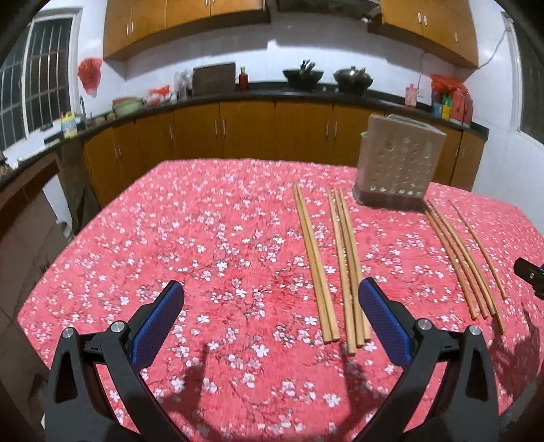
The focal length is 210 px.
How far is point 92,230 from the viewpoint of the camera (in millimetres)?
255

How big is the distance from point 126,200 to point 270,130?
1.169 metres

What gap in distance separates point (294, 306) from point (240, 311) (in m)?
0.047

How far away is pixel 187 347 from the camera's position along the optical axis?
13.8 cm

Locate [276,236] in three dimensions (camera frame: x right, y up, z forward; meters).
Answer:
(0.007, -0.018, 0.251)

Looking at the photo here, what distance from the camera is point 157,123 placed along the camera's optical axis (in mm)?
1309

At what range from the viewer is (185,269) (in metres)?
0.208

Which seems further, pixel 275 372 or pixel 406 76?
pixel 406 76

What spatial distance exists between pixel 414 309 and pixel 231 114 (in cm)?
142.7

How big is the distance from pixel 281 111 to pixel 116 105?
1.662m

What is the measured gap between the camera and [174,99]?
1.596 m

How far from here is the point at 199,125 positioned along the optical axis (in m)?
1.319

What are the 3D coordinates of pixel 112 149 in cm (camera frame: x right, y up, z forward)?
(-113.2, 50.7, 111.7)

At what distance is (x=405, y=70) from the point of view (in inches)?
50.92

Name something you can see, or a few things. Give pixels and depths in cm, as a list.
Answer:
- red floral tablecloth (170, 238): 24.7 cm
- perforated beige chopstick holder (400, 163): 26.1 cm

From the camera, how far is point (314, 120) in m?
1.248

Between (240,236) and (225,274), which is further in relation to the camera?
(240,236)

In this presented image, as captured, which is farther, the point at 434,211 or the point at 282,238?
the point at 434,211
